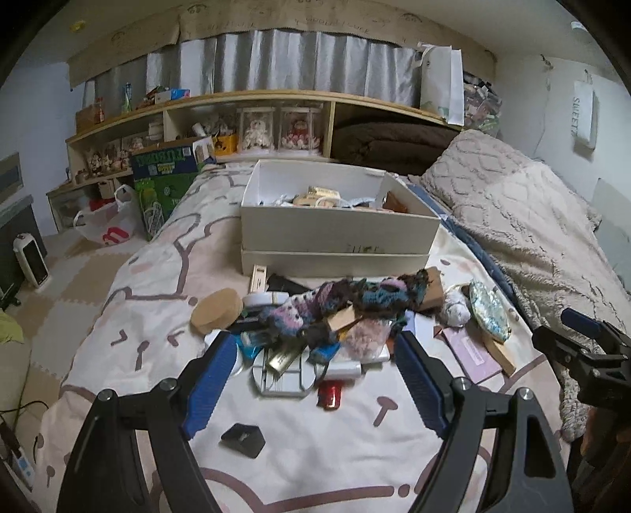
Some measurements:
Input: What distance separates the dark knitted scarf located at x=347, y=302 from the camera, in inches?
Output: roughly 10.9 inches
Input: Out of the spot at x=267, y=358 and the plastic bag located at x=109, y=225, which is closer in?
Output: the spot at x=267, y=358
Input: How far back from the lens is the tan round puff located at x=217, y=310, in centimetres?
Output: roughly 25.5 centimetres
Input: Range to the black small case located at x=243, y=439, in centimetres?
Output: roughly 15.5 centimetres
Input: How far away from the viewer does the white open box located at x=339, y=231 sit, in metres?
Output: roughly 0.333 metres
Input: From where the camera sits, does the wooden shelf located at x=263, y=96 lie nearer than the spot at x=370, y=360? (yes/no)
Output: no
